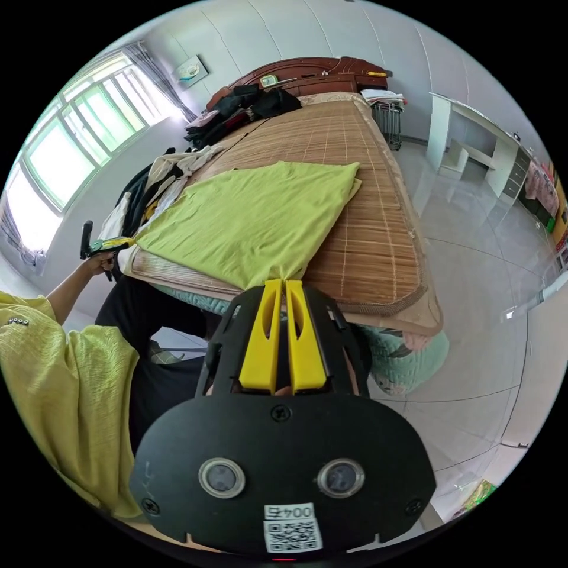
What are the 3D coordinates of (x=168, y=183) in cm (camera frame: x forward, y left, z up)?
(58.9, 56.8, 50.3)

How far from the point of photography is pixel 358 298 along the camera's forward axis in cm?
18.6

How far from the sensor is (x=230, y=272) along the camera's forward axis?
241 mm

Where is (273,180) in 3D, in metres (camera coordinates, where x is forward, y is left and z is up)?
(0.377, 0.033, 0.278)

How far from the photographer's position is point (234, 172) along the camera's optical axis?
18.41 inches

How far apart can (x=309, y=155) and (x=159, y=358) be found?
0.706m

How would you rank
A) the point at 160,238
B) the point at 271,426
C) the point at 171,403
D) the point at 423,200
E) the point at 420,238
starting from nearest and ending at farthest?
the point at 271,426 < the point at 171,403 < the point at 420,238 < the point at 160,238 < the point at 423,200

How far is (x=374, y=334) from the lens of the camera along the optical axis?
0.650ft

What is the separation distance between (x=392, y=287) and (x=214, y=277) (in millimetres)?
263

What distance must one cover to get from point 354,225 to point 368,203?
0.253 feet

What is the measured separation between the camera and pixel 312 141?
0.471 meters

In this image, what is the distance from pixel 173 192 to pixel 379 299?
2.916 feet

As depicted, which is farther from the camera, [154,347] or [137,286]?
[137,286]

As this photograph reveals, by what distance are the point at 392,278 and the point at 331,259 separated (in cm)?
8.4

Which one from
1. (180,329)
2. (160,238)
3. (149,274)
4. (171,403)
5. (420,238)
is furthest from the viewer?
(180,329)

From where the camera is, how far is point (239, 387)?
0.058m

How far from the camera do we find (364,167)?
0.323 m

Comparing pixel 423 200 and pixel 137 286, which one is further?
pixel 423 200

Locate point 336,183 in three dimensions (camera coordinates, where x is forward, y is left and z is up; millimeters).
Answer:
(290, -104, 213)

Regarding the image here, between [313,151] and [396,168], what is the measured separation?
0.267m

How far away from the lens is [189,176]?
68.5cm

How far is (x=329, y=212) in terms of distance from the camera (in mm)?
242

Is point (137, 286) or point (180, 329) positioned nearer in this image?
point (137, 286)
